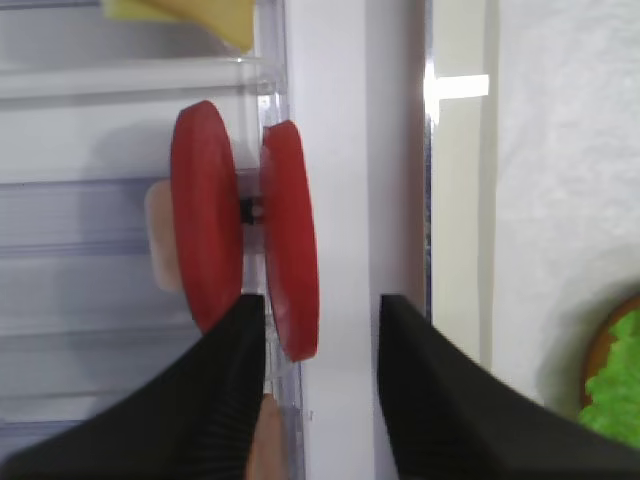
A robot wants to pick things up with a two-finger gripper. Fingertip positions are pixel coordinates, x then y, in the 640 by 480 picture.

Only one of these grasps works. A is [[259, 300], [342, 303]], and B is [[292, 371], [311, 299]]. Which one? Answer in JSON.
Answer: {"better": "A", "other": "finger_hits_object"}

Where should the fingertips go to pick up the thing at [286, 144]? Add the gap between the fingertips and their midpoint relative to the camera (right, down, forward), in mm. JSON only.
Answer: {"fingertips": [[275, 105], [314, 359]], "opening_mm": 90, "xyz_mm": [-9, 7, 170]}

